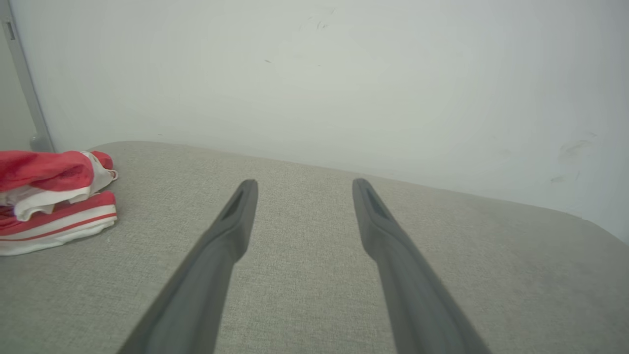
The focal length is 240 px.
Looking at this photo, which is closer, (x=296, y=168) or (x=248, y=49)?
(x=296, y=168)

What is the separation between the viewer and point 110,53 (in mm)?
544

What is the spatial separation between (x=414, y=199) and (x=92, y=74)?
0.79 meters

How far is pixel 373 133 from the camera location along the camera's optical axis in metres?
0.62

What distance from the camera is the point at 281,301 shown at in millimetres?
224

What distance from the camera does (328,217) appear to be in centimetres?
33.9

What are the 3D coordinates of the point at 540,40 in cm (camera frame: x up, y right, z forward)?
(28.8, 50.9, 50.3)

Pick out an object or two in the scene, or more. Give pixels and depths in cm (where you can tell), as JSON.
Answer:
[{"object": "garment", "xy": [48, 196], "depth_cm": 21.4}, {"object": "grey metal strip", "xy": [24, 78]}]

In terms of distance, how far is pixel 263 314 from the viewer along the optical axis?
212mm

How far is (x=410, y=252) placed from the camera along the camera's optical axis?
0.226 feet

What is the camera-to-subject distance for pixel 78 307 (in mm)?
190

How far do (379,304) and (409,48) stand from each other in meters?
0.51

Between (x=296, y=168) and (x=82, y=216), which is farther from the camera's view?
(x=296, y=168)

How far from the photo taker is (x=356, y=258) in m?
0.28

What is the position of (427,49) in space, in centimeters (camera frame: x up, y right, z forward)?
(26.5, 25.5, 52.2)

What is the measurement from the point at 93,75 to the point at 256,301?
69.6 centimetres

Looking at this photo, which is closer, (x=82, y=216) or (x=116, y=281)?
(x=116, y=281)

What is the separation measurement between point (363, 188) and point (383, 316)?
0.630 feet
